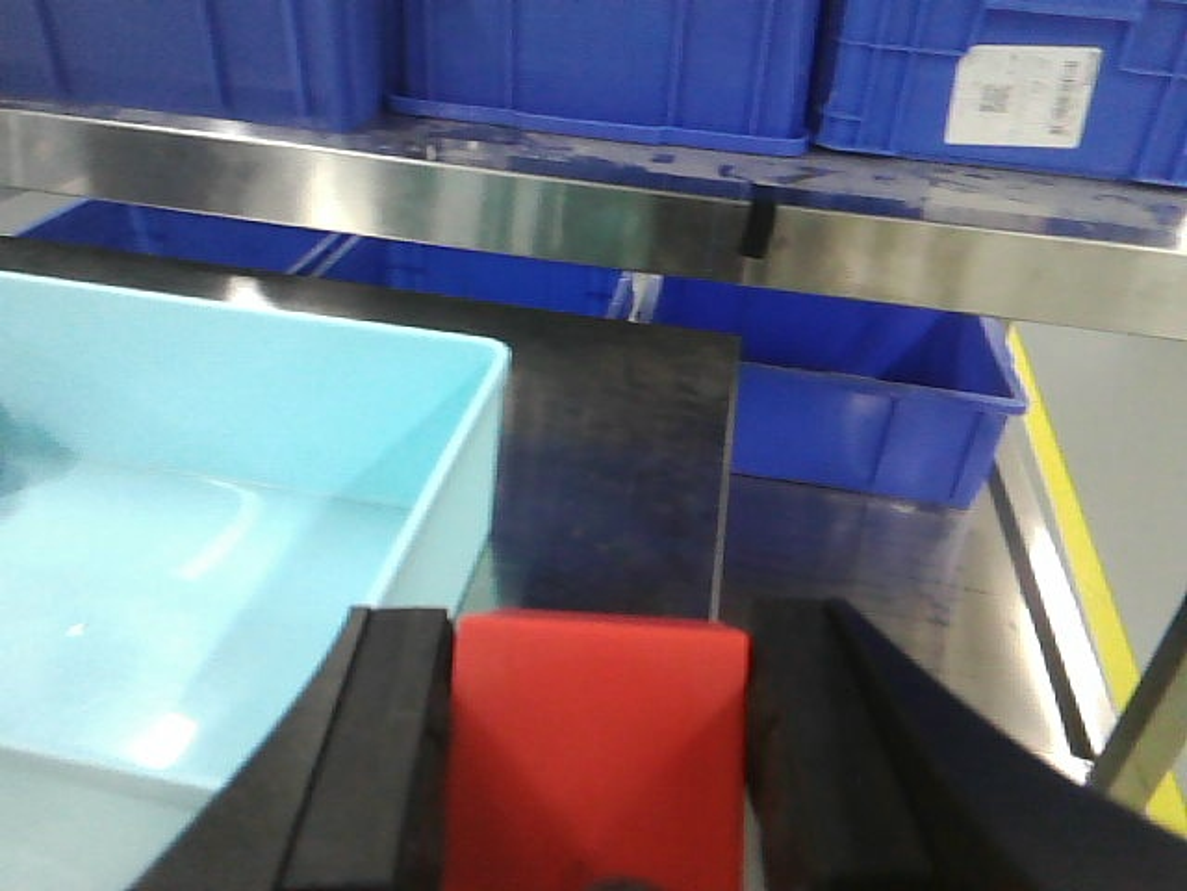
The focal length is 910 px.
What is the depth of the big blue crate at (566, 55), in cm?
71.8
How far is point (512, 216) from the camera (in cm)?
60.9
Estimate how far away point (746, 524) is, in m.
1.111
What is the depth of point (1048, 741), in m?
0.872
